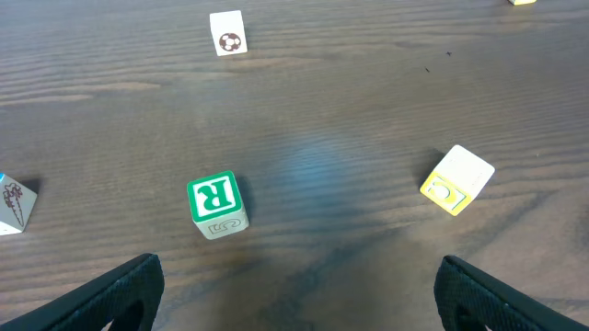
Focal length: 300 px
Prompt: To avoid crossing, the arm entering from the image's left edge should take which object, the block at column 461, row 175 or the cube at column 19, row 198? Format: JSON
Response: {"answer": "the cube"}

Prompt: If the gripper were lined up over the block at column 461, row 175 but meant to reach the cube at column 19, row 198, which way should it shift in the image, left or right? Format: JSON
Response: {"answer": "left"}

